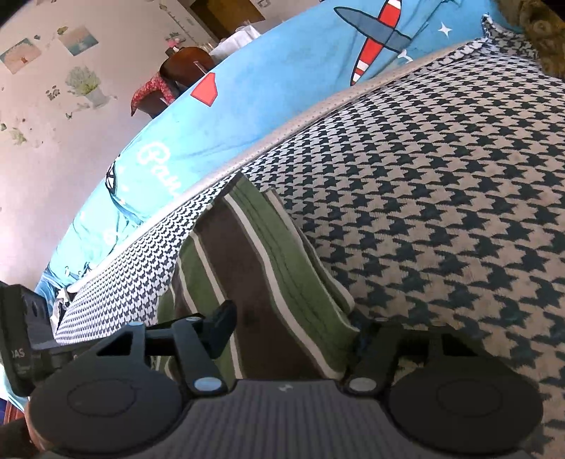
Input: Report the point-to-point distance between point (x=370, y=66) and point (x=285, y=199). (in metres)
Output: 0.270
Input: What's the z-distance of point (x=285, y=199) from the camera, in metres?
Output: 0.278
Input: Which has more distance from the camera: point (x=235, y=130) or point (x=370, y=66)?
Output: point (x=235, y=130)
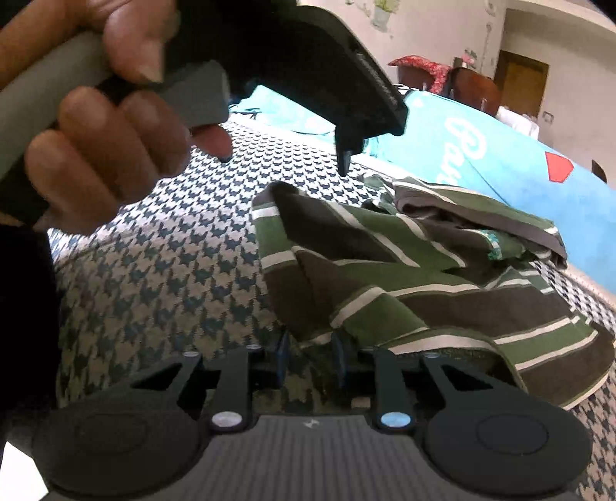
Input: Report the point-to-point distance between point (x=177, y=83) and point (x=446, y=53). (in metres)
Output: 2.697
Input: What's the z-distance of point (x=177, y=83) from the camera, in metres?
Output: 0.087
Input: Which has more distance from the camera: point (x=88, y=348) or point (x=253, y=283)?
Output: point (x=253, y=283)
